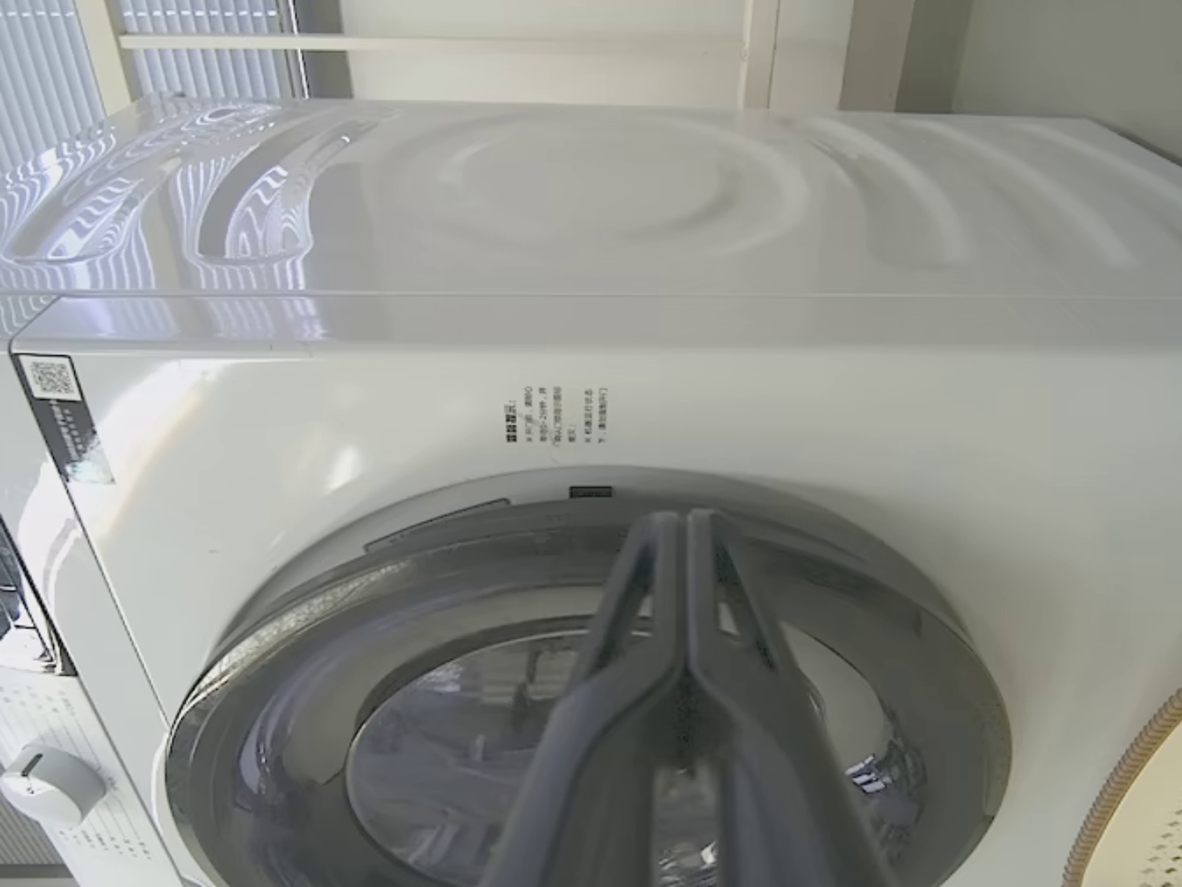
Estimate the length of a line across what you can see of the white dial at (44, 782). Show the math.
Actual span ≈ 5.2 cm
Opposite edges: (12, 761), (88, 811)
Span in pixels = sqrt((88 - 12)^2 + (811 - 761)^2) = 91 px
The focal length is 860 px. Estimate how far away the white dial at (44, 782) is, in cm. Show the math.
Distance = focal length * actual span / span in pixels = 860 * 5.2 / 91 = 49.1 cm
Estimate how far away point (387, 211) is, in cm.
45.0
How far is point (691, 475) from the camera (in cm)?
37.6
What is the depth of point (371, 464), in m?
0.367
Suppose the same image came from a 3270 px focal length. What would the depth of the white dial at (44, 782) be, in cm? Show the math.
Distance = focal length * actual span / span in pixels = 3270 * 5.2 / 91 = 186.9 cm
